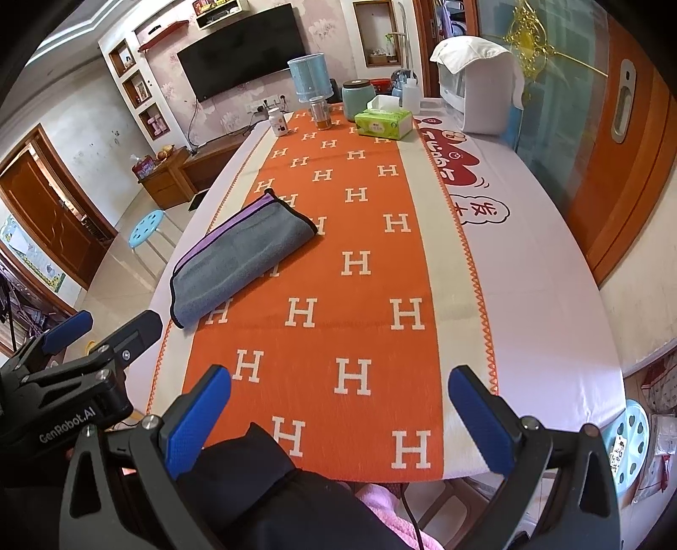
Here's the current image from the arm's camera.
Please tell me whether pixel <147, 203> or pixel <319, 121> is farther from the camera. Reply in plain English.
Farther: pixel <147, 203>

What's the camera's distance to pixel <177, 262>? No need to be exact. Reply in plain English.
Looks like 20 inches.

Tell me whether pixel <120, 227> is closer to the camera than pixel <316, 314>. Reply YES or NO.
NO

Tell me how far into the scene pixel <408, 405> sits, measured from the camera. No need to be exact. Reply in plain English.
Approximately 11 inches.

